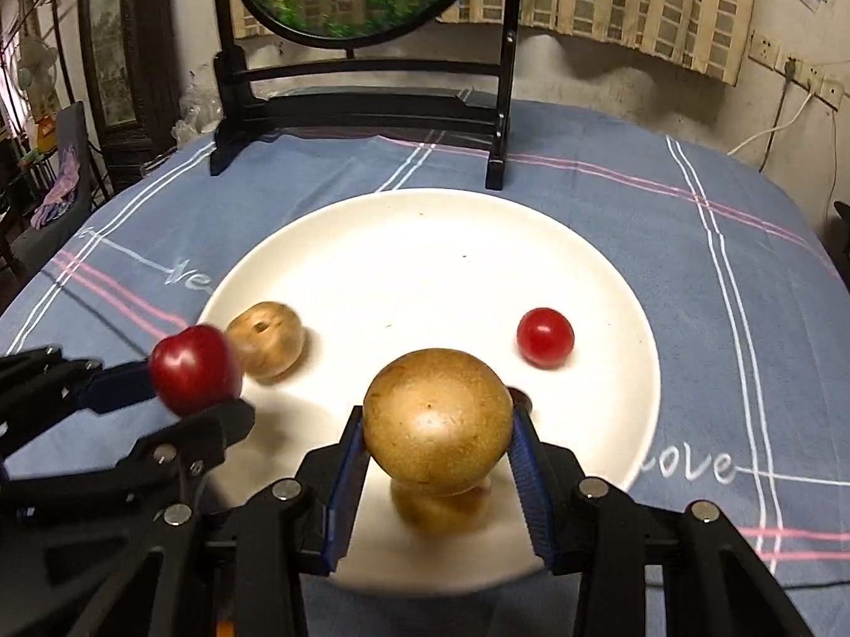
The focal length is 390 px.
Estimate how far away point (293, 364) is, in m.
0.212
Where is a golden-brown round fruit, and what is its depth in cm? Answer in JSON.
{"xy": [438, 423], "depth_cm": 9.9}
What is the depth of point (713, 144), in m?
0.776
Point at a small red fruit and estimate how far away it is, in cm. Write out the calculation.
Location: (545, 337)
Edge pixels: (520, 321), (569, 354)
Size in the image = sqrt((569 - 520)**2 + (354 - 321)**2) = 59 px
Physical size ~ 3.2 cm
Distance from the camera = focal length * physical size / size in the image = 390 * 3.2 / 59 = 21.2 cm
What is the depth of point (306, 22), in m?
0.317
